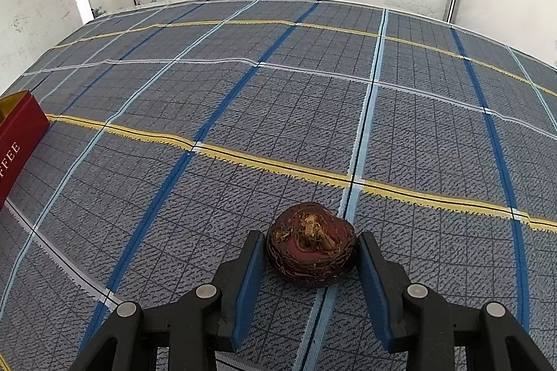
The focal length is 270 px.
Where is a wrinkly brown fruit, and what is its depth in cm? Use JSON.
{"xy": [309, 244], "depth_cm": 10.4}
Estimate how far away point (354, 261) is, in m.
0.107
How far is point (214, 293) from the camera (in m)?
0.075
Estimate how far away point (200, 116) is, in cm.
18.8
